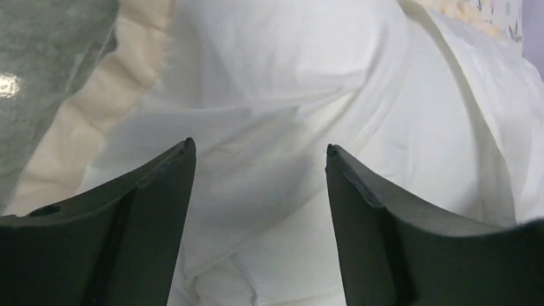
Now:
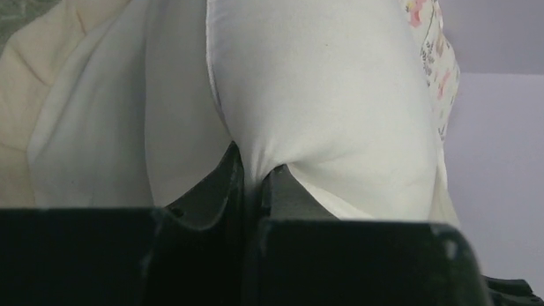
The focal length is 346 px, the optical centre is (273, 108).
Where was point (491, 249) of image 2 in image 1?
out of view
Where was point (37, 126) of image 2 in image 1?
out of view
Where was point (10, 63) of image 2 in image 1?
out of view
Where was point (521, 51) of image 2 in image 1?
out of view
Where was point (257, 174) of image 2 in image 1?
moved
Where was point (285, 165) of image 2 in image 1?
moved
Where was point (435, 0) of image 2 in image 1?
out of view
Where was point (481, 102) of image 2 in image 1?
out of view
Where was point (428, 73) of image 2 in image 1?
out of view
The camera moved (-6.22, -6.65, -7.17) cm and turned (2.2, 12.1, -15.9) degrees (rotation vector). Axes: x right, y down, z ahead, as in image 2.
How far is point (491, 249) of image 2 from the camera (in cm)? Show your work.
Match in image 1: out of view, so can't triangulate
Depth by eye ~ 76.9 cm
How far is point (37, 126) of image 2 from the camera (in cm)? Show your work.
Match in image 1: out of view, so can't triangulate
Depth by eye ~ 23.8 cm
